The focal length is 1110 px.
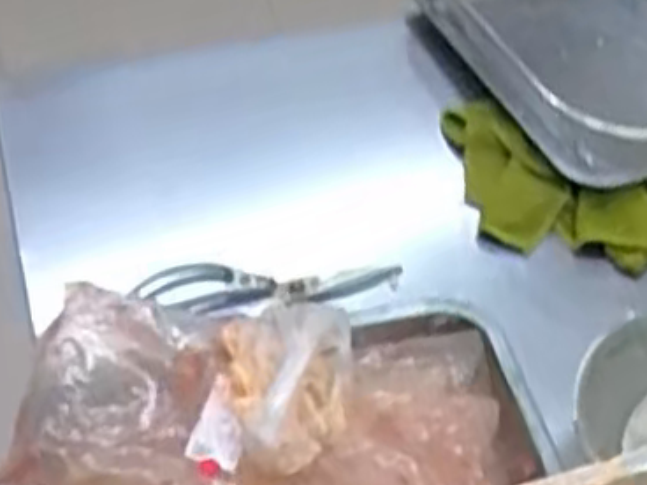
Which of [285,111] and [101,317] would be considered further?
[285,111]

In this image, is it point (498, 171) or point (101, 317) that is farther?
point (498, 171)

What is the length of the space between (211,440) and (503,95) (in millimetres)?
406

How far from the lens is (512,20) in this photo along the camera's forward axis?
3.421 ft

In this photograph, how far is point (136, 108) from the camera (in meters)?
1.028

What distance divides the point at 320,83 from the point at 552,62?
0.218 meters

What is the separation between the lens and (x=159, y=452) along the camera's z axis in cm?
64.4

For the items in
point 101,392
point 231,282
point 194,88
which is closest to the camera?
point 101,392

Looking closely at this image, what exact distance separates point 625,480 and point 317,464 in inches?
6.88

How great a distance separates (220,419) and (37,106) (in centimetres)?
46.0

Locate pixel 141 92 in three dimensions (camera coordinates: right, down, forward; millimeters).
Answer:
(-164, -136, 1017)

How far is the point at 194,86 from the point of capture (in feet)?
3.322

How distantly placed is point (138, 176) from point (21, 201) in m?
0.113

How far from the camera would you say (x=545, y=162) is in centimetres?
89.0

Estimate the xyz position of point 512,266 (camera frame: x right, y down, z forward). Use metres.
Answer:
(0.146, 0.019, 0.856)

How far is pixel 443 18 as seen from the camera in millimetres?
1079

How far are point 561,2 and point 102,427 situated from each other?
631 mm

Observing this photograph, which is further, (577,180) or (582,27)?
(582,27)

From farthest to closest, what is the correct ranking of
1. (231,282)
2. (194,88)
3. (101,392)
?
(194,88)
(231,282)
(101,392)

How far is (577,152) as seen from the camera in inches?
36.53

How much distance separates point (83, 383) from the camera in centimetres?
69.5

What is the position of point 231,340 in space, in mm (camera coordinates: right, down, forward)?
(-57, 60, 702)

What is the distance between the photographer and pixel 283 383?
2.082 feet
